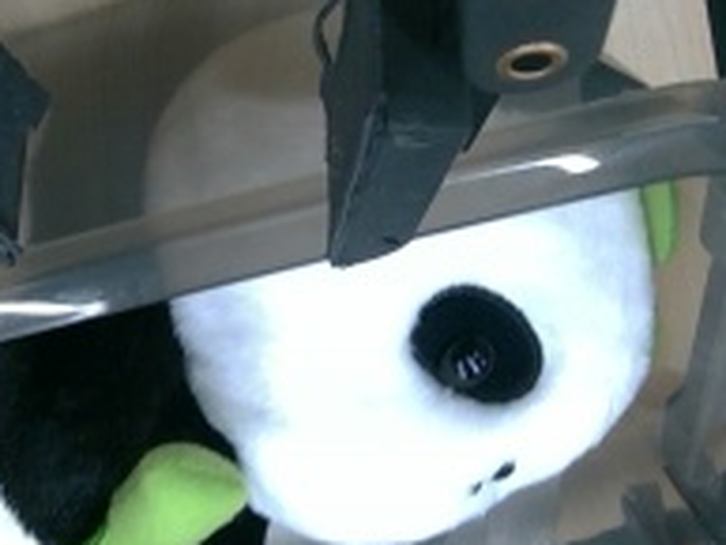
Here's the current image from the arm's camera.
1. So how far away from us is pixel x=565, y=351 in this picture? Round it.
18 cm
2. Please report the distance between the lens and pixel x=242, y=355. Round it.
17 cm
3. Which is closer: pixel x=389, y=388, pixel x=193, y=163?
pixel x=193, y=163
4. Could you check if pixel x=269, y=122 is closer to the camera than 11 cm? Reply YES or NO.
NO
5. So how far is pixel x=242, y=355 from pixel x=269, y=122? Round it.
5 cm
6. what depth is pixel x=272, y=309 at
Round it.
17 cm
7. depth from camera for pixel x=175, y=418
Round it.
18 cm
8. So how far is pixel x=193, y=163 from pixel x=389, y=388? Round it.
6 cm
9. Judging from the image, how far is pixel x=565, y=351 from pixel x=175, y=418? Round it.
9 cm
